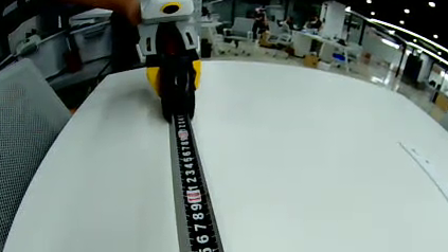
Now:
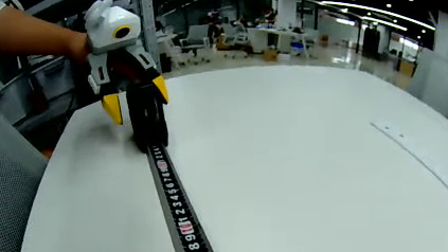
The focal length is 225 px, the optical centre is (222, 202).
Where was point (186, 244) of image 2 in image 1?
[191, 213]
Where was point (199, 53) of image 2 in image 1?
[241, 45]
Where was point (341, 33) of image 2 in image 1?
[384, 54]
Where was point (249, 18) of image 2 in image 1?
[296, 21]
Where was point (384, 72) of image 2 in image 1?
[421, 101]
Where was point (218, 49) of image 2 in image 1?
[260, 45]
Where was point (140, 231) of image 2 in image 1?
[147, 196]
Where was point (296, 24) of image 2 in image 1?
[341, 36]
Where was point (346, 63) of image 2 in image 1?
[385, 84]
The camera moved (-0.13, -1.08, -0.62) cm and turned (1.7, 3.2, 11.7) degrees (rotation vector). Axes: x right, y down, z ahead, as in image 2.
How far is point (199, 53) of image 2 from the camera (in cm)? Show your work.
In image 1: (241, 45)
Lens distortion: too large to triangulate
Depth by eye ≈ 409.8 cm
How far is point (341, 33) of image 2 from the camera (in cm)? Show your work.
In image 1: (384, 54)
Lens distortion: too large to triangulate
Depth by eye ≈ 371.4 cm
